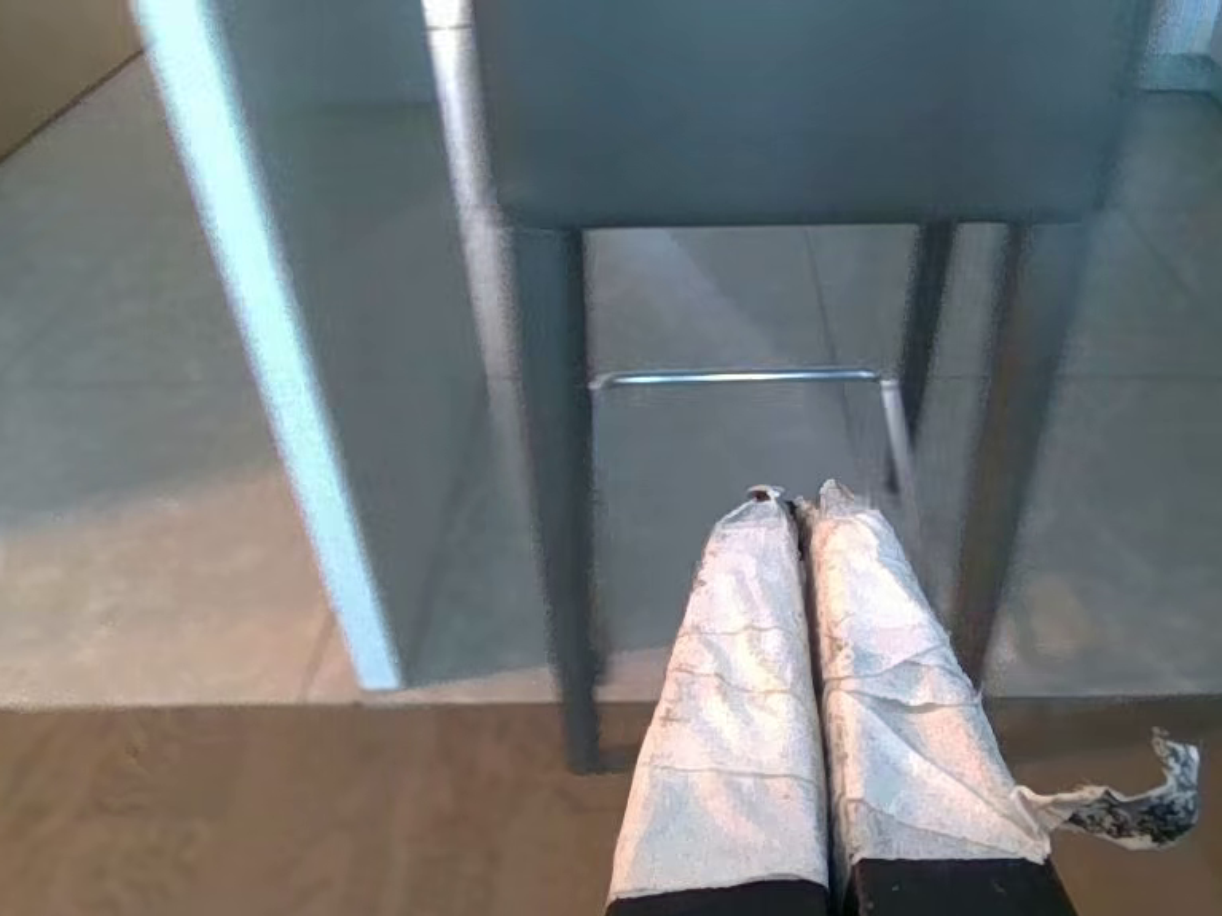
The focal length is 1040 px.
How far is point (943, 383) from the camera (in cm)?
148.9
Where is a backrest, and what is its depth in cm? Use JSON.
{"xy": [690, 113], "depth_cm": 57.7}
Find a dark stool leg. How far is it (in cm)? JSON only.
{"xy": [548, 268], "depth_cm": 64.4}
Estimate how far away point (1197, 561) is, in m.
1.201
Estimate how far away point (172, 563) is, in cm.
118.7
